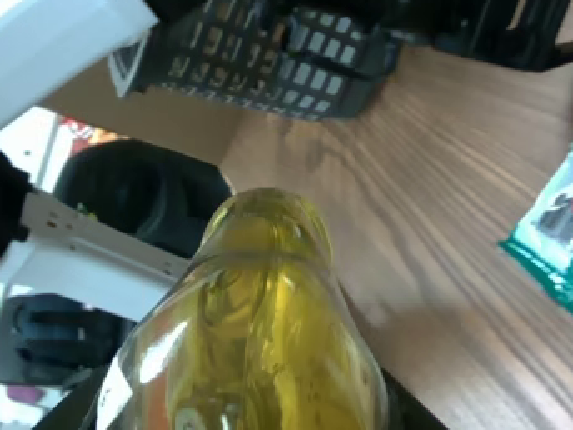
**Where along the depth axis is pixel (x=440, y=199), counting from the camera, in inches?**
20.2 in

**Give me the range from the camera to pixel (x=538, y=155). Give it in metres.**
0.430 m

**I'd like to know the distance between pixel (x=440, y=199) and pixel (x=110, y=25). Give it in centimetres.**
34.8 cm

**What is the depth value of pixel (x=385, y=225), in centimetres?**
57.2 cm

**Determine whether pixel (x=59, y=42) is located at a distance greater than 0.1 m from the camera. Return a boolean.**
true

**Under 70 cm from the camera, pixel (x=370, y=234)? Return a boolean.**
true

